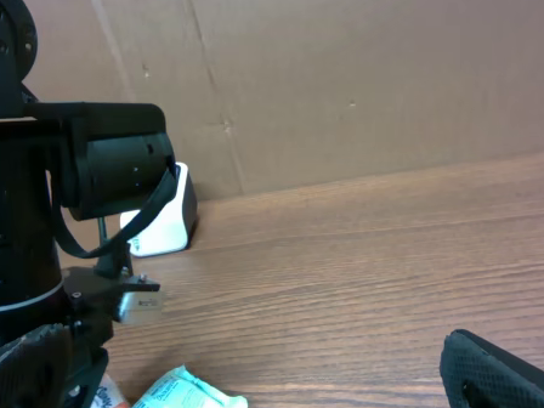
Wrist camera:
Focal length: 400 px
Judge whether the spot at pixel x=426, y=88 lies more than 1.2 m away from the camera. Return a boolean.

False

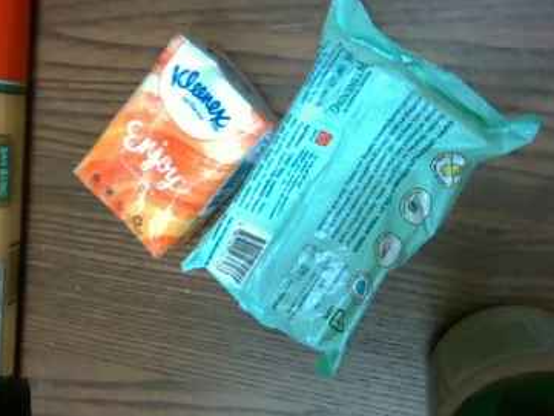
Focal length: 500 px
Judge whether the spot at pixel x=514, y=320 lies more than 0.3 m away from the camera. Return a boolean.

False

